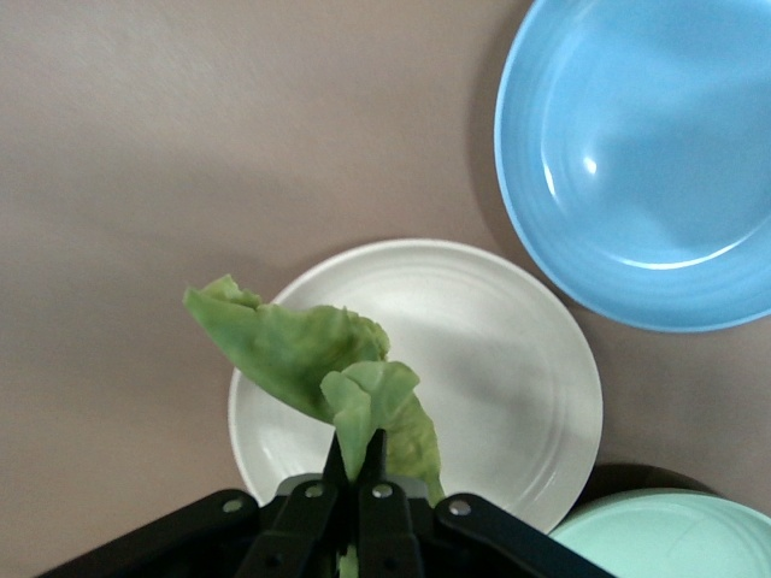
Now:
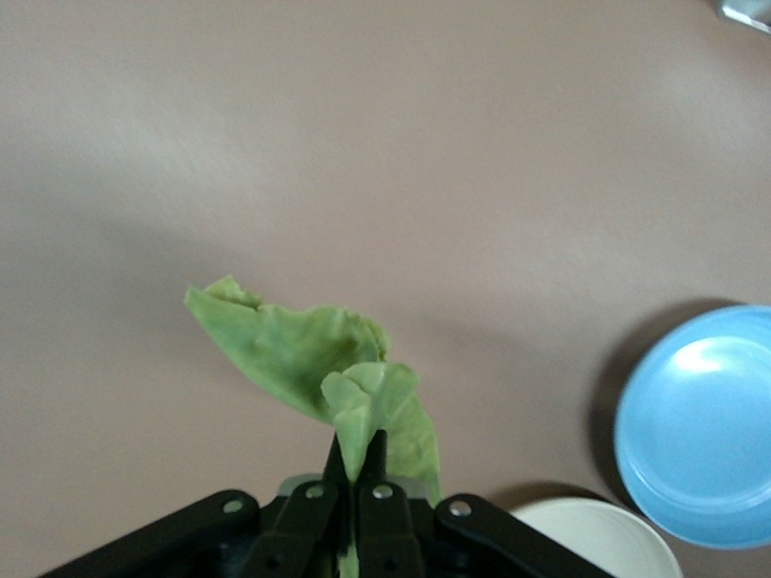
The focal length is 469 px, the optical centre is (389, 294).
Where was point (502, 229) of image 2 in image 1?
out of view
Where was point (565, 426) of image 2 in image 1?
[428, 138]
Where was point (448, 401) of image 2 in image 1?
[242, 89]
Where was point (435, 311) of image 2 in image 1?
out of view
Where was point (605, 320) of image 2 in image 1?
out of view
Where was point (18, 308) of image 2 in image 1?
out of view
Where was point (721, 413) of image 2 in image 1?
[683, 117]
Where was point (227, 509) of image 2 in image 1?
on the gripper
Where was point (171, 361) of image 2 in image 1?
out of view
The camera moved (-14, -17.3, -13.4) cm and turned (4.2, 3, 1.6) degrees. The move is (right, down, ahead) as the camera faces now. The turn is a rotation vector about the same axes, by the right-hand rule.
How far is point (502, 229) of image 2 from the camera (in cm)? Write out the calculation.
Same point in image 1: out of view, so can't triangulate
Depth by eye ≈ 36.1 cm
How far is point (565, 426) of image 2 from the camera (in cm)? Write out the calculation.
Same point in image 1: (428, 138)
Lens distortion: small
With the camera's turn undone = (428, 138) rotated by (-4.2, -3, -1.6) degrees = (399, 175)
Shift in y = 175 - 426 = -251 px
Pixels from centre = 175 - 294 = -119 px
Depth = (focal length * move down - pixels from centre * move ahead) / shift = (469 * (-17.3) - (-119) * (-13.4)) / (-251) = (-8113.7 - 1594.6) / (-251) = -9708.3 / (-251) = 38.7 cm
